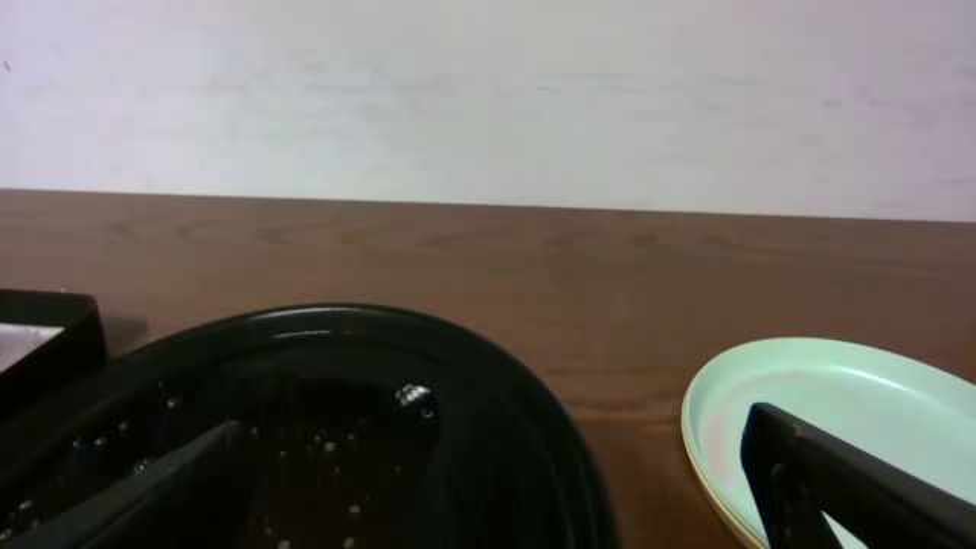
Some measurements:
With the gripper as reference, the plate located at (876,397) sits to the right.
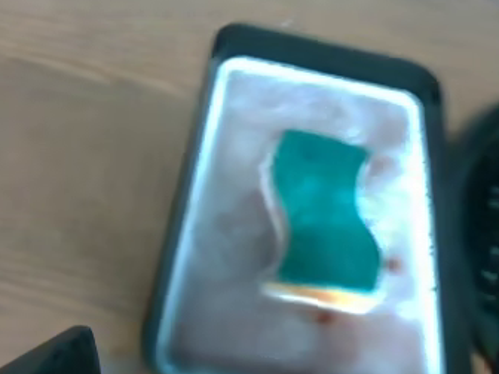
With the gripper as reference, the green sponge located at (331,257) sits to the right.
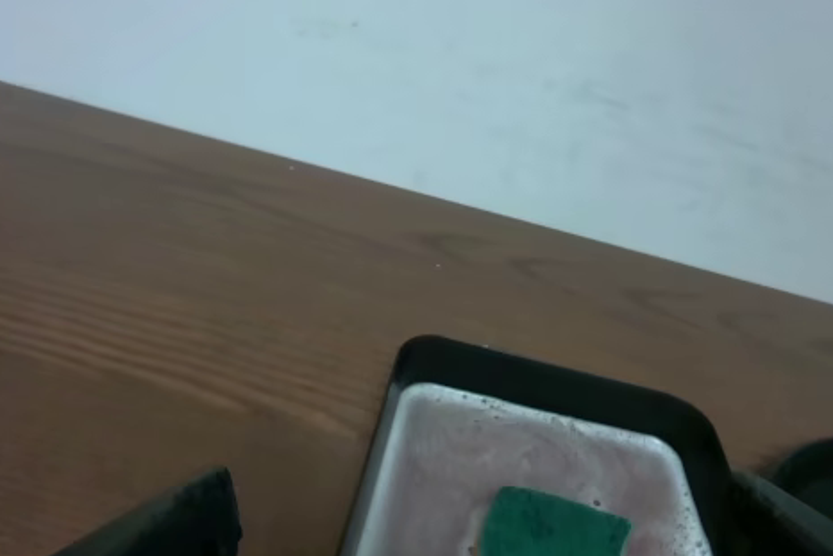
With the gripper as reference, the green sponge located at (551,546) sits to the right.
